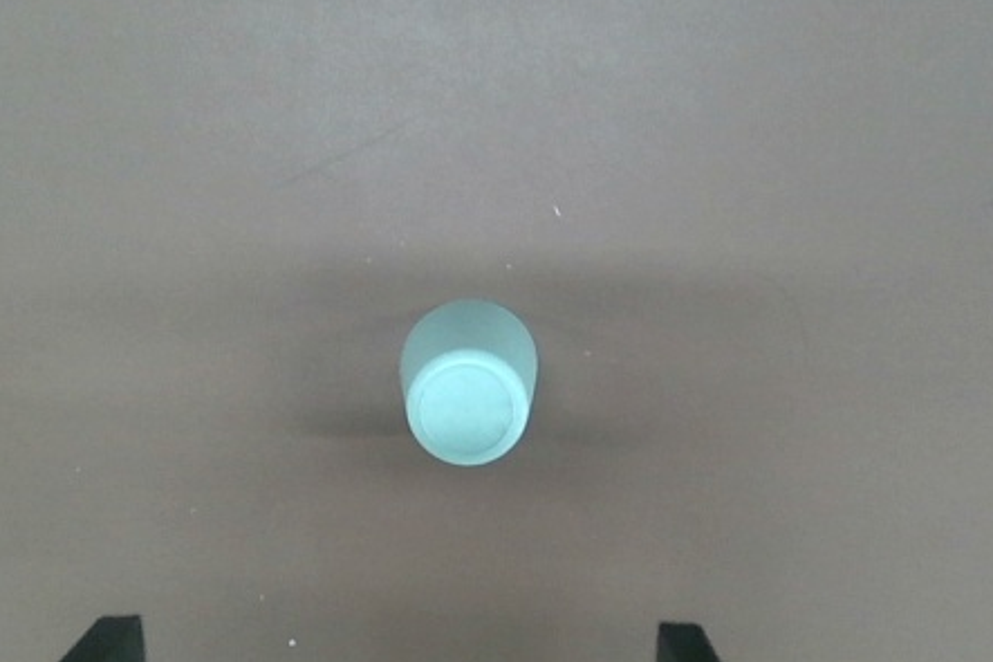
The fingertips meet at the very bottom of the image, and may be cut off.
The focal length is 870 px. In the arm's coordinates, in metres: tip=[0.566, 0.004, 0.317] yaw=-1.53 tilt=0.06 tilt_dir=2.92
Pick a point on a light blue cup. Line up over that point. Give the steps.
Light blue cup: pixel (469, 355)
Where the gripper would land: (446, 366)
Gap right in the picture ~ 0.011 m
Gap up in the picture ~ 0.005 m
Picture right, in the arm's axes = (cos(yaw), sin(yaw)) = (cos(-1.53), sin(-1.53)) = (0.041, -0.999)
Picture up, in the arm's axes = (-sin(yaw), cos(yaw)) = (0.999, 0.041)
Move = gap right * picture right + gap up * picture up = 0.011 * (0.041, -0.999) + 0.005 * (0.999, 0.041) = (0.005, -0.011) m
Goal = tip + move = (0.566, 0.004) + (0.005, -0.011) = (0.571, -0.007) m
Length of the move = sqrt(0.005**2 + (-0.011)**2) = 0.012 m
Lined up already (within 0.02 m)? 0.012 < 0.02, so yes
